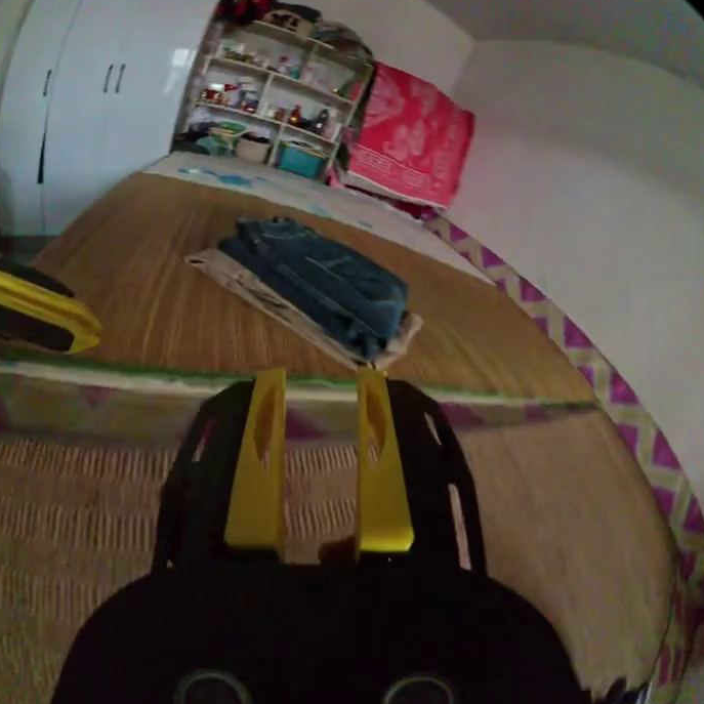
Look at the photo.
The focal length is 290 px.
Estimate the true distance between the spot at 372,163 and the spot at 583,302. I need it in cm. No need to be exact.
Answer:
Just about 165 cm.
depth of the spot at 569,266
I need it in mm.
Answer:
It's about 1406 mm away.
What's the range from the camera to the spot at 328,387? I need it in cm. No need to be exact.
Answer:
Somewhere near 43 cm.
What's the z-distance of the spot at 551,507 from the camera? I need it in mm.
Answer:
I'd say 462 mm.
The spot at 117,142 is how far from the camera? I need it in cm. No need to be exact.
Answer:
It's about 112 cm away.
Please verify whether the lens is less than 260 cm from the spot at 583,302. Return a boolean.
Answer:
true
